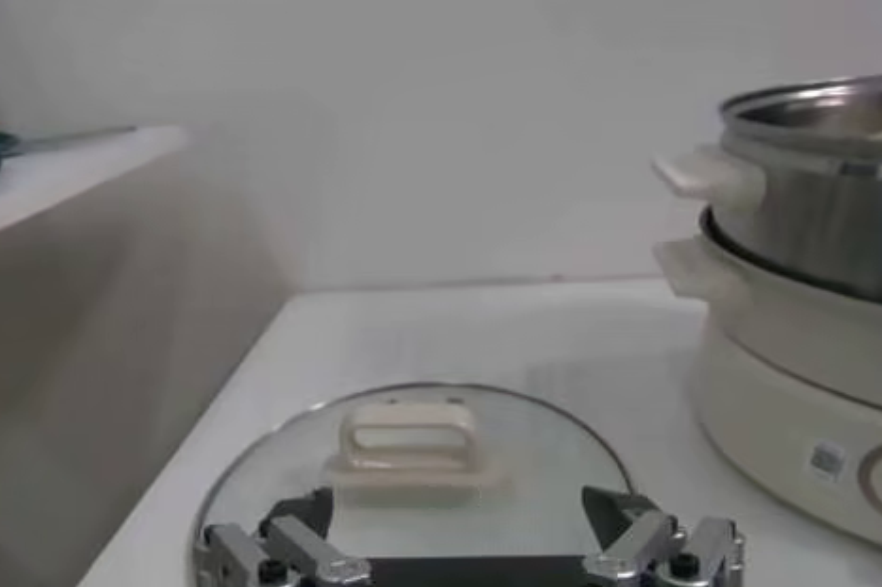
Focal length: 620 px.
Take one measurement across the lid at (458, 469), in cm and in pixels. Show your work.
Actual size ≈ 28.2 cm
Opposite edges: (229, 469), (624, 469)
Apparent size = 624 - 229 = 395 px
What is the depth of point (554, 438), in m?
0.458
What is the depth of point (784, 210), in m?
0.319
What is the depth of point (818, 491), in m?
0.349
